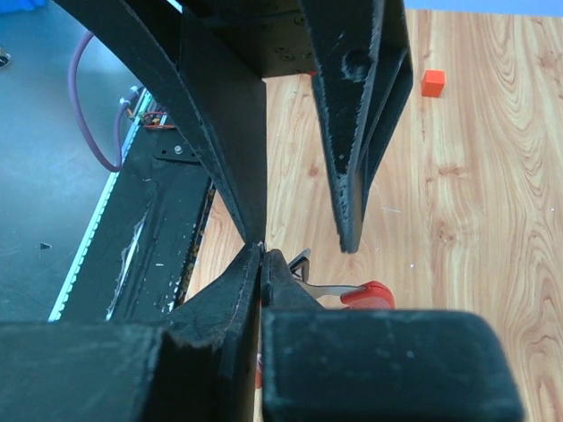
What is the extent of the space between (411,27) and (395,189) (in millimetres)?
310

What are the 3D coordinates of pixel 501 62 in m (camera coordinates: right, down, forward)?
(0.324, -0.219, 0.562)

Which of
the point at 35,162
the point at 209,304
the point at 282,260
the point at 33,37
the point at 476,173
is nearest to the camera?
the point at 209,304

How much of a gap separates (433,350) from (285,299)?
0.06m

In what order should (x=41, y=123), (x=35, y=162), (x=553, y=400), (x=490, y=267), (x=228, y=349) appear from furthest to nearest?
(x=41, y=123) > (x=35, y=162) > (x=490, y=267) > (x=553, y=400) > (x=228, y=349)

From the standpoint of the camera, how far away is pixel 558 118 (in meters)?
0.51

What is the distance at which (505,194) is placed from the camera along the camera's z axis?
1.499 ft

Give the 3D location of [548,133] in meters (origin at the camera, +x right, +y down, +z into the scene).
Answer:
(0.346, -0.101, 0.497)

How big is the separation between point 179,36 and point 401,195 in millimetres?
385

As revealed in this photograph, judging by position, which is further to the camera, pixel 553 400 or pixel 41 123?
pixel 41 123

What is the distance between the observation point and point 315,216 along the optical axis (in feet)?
1.49

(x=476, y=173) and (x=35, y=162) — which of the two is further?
(x=35, y=162)

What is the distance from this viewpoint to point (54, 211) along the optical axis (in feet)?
1.54

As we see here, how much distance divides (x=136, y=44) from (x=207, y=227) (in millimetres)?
349

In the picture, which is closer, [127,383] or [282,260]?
[127,383]

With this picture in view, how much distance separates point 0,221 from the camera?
0.47 m

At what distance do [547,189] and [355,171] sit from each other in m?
0.44

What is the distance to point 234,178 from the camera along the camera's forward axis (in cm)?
15.2

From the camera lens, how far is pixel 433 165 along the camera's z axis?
1.574 ft

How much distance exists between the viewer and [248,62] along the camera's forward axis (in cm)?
16.1

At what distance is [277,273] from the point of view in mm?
113

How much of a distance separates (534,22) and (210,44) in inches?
26.41

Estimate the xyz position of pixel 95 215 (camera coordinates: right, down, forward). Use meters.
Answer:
(-0.226, 0.006, 0.463)
